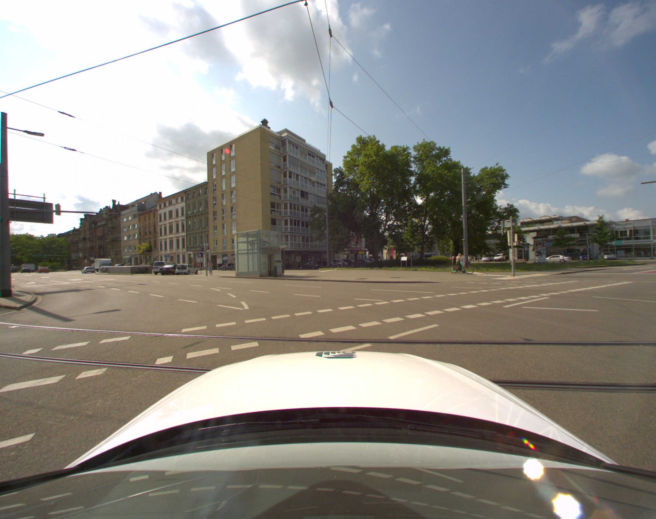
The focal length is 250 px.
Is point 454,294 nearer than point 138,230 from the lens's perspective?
Yes

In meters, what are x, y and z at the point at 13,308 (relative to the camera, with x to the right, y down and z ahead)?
(-13.08, 2.04, 10.07)

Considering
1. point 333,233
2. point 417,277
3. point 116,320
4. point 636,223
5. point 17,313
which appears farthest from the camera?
point 636,223

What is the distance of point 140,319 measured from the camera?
6.93 meters

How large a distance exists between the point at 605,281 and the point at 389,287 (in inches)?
440

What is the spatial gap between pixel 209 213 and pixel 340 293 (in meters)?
46.3

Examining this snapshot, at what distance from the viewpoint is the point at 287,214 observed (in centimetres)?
4278

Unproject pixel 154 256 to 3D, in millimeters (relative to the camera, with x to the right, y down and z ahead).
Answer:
(-45245, -295, 62416)

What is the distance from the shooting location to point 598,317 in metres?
5.58

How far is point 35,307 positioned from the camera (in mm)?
9964

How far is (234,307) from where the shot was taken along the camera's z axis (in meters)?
8.27

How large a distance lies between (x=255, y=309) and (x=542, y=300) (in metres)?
8.85

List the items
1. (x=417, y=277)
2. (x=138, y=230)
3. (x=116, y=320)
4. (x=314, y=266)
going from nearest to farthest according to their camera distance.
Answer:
1. (x=116, y=320)
2. (x=417, y=277)
3. (x=314, y=266)
4. (x=138, y=230)

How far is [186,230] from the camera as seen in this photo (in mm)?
53607

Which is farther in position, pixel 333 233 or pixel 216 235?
pixel 216 235

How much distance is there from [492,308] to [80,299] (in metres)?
17.1

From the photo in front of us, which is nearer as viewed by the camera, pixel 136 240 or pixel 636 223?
pixel 636 223

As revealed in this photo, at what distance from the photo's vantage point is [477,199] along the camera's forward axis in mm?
38647

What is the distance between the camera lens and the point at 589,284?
1133 cm

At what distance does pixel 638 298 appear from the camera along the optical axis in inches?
296

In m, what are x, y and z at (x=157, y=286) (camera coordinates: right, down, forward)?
(-12.04, 1.92, 16.91)

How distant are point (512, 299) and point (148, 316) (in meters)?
11.2

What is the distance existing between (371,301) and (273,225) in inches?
1524
